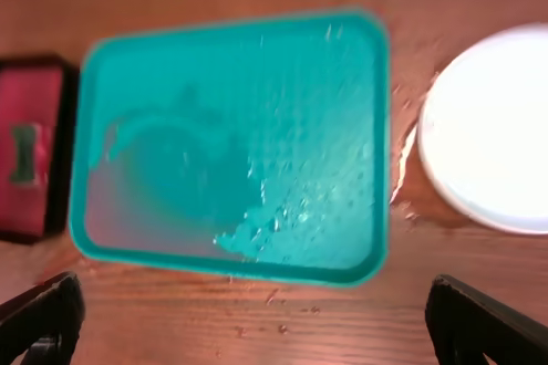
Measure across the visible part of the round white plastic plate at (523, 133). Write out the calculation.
Real span ≈ 19.3 cm
Opposite edges: (514, 29), (514, 231)
Span in pixels = 231 - 29 = 202 px
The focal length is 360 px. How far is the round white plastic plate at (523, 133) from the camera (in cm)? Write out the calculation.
Distance from the camera = focal length × real span / span in pixels = 360 × 19.3 / 202 = 34.4 cm
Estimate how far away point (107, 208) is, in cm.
48.7
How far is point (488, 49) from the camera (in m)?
0.341
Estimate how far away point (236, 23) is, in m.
0.451
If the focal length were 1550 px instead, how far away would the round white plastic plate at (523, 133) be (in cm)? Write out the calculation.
Distance from the camera = focal length × real span / span in pixels = 1550 × 19.3 / 202 = 148.1 cm
